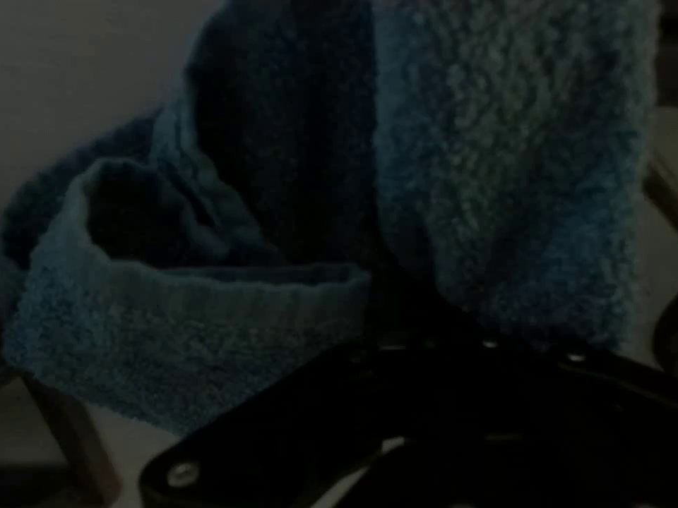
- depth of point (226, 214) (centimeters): 13
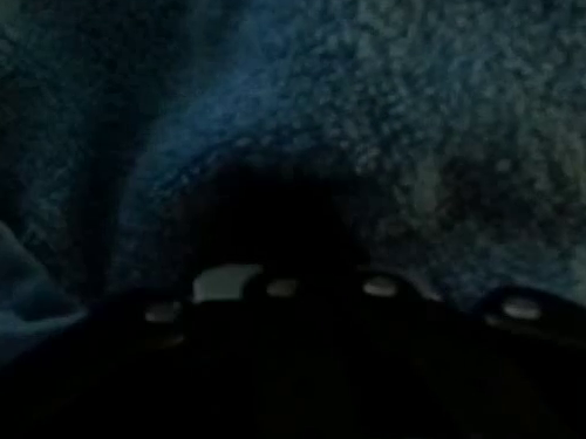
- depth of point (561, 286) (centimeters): 15
